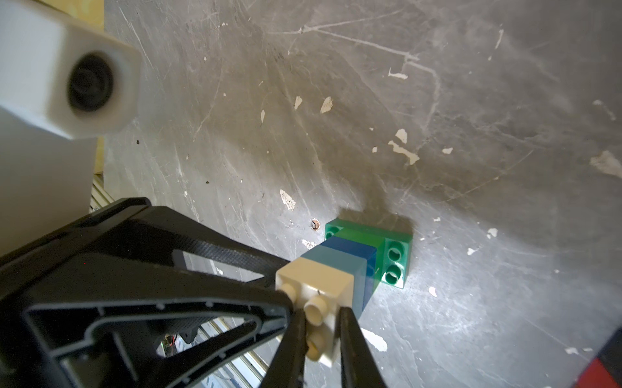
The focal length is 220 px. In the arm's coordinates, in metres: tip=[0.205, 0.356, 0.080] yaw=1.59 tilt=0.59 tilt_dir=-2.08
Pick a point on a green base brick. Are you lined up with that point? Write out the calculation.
Green base brick: pixel (392, 243)
Spot straight below the gripper: (319, 319)
Gap right in the picture ~ 0.016 m
Gap up in the picture ~ 0.014 m
Picture right, in the arm's axes = (cos(yaw), sin(yaw)) = (cos(1.59), sin(1.59)) = (-0.019, 1.000)
Picture up, in the arm's axes = (-sin(yaw), cos(yaw)) = (-1.000, -0.019)
Move = gap right * picture right + gap up * picture up = 0.016 * (-0.019, 1.000) + 0.014 * (-1.000, -0.019) = (-0.014, 0.016) m
New position = tip + move = (0.205, 0.356) + (-0.014, 0.016) = (0.191, 0.372) m
Length of the move = sqrt((-0.014)**2 + 0.016**2) = 0.021 m
Lined up (within 0.02 m)? 0.021 >= 0.02, so no
